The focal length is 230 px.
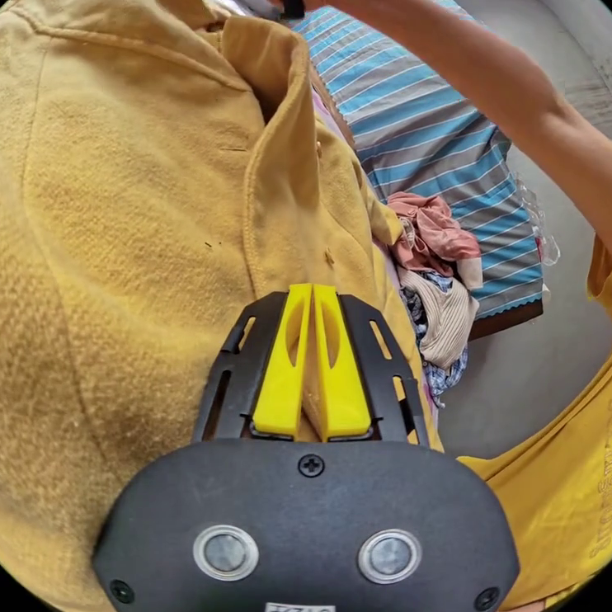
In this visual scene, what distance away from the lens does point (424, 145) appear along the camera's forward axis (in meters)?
0.78

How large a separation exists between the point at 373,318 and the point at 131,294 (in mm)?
100

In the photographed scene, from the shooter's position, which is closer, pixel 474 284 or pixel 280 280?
pixel 280 280

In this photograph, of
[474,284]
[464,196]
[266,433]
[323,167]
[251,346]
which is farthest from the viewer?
[464,196]

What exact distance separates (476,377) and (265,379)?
2101 mm

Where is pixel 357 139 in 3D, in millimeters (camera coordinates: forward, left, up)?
(858, -236, 740)

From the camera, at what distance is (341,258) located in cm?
24.9

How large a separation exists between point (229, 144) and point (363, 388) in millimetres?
181

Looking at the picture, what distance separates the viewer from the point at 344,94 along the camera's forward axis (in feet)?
2.57

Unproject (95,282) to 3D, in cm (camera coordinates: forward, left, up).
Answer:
(6.1, 7.5, 0.7)

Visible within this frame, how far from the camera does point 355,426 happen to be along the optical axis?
6.4 centimetres

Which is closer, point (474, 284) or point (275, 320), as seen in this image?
point (275, 320)

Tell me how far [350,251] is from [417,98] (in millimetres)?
998

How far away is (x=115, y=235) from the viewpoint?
0.07 metres

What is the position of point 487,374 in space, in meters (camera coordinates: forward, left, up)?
(1.486, -1.453, -0.578)

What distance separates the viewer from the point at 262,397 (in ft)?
0.23

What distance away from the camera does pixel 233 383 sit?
73 millimetres

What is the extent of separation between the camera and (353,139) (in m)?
0.86

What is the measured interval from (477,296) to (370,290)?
1.04m

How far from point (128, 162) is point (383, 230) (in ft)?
1.93

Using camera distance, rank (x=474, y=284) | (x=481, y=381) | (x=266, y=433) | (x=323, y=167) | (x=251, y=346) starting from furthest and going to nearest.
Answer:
1. (x=481, y=381)
2. (x=474, y=284)
3. (x=323, y=167)
4. (x=251, y=346)
5. (x=266, y=433)

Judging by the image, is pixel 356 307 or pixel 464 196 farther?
pixel 464 196

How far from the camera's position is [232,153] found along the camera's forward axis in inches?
5.66
